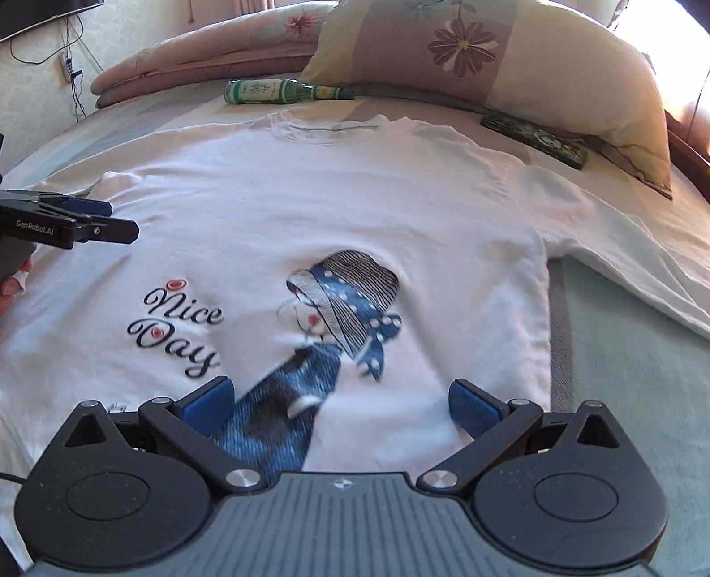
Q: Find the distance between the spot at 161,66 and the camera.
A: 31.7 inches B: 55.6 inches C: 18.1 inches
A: A
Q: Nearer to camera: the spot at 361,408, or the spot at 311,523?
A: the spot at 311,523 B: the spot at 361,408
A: A
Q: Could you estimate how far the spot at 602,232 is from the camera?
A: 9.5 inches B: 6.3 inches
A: A
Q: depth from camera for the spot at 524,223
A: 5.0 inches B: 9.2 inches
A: B
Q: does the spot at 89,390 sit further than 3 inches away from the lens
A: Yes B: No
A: A
